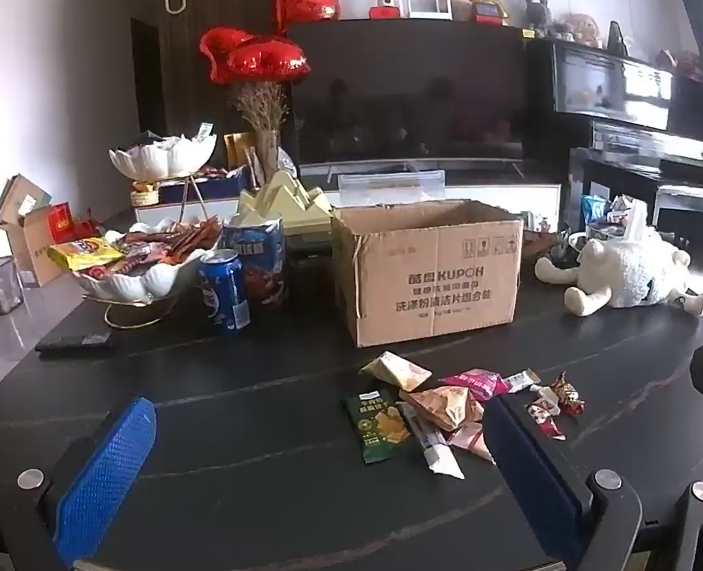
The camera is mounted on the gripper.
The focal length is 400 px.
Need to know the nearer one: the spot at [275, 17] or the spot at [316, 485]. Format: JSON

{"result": "spot at [316, 485]"}

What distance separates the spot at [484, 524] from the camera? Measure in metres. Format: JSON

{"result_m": 0.27}

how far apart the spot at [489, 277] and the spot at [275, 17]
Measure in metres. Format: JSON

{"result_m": 1.69}

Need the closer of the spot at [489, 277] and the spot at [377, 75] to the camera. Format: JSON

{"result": "spot at [489, 277]"}

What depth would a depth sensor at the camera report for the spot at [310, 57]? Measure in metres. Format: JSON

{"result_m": 1.59}

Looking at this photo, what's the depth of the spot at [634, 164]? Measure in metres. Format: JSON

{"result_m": 1.51}

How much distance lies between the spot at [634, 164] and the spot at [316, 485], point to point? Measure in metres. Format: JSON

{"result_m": 2.02}

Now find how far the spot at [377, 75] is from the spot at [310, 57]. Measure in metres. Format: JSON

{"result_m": 0.32}

